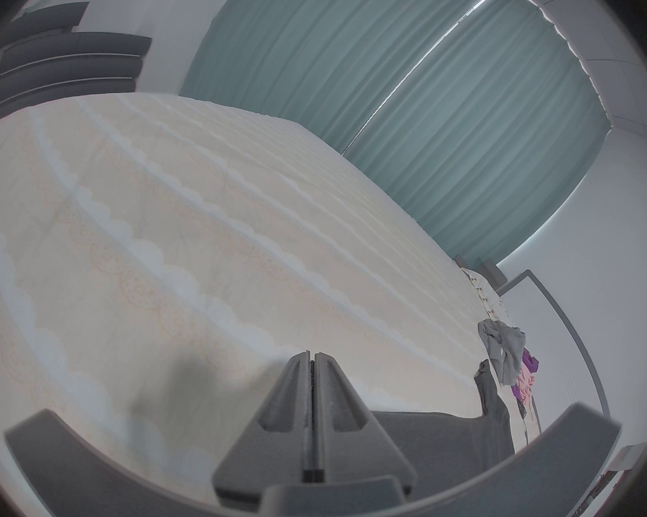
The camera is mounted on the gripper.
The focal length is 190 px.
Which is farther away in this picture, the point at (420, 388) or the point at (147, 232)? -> That would be the point at (420, 388).
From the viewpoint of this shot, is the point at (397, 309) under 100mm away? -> No.
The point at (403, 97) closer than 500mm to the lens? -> No.
